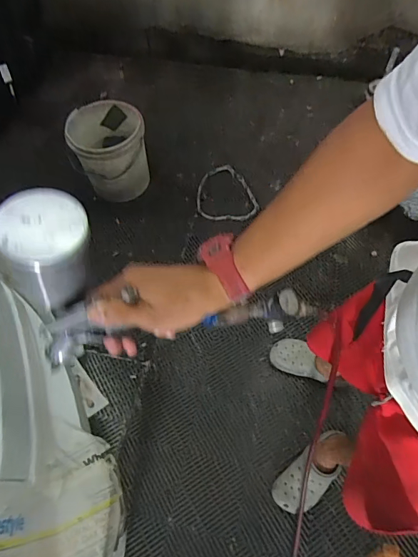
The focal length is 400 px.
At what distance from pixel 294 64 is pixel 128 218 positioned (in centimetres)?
146.4

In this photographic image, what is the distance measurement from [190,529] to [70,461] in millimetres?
730

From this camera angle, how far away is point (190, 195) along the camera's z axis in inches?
68.51

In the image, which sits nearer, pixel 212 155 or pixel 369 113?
pixel 369 113

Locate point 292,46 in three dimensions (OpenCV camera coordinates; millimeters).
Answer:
(466, -1295, 2250)

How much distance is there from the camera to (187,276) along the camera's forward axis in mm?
417

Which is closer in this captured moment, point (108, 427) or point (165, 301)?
point (165, 301)

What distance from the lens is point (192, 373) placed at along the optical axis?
140.8 centimetres

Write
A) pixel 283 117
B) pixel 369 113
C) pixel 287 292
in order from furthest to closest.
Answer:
pixel 283 117
pixel 287 292
pixel 369 113

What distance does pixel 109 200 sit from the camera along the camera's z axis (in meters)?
1.736

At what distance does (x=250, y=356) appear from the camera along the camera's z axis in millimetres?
1412

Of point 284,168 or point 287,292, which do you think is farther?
point 284,168

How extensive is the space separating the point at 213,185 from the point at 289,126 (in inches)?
23.35

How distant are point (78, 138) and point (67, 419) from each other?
1.329m

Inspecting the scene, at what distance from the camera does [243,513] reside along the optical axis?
1.195 m

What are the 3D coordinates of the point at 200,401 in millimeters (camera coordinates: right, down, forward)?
(-29, 418, 1364)

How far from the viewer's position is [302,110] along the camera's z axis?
6.694ft

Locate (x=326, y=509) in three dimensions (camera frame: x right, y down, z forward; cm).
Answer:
(34.8, 68.5, 118.2)

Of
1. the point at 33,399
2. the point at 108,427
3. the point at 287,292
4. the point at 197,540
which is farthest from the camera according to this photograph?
the point at 108,427

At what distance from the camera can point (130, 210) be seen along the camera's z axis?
1.693 meters

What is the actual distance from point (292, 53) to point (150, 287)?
7.705 ft

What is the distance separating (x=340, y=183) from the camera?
1.209ft

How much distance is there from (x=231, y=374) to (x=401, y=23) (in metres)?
1.875
